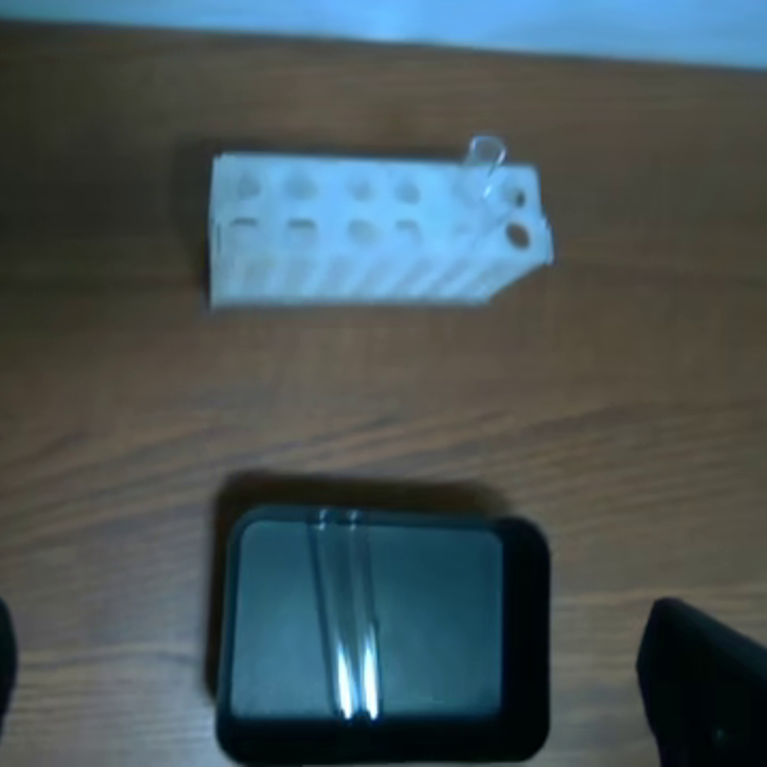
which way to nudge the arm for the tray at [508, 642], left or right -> right
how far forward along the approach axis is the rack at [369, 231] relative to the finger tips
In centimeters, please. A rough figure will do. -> 29
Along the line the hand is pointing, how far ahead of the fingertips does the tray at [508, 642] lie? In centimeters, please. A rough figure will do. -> 24
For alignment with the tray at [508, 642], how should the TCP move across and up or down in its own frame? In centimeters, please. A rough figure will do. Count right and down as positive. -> [10, 25]
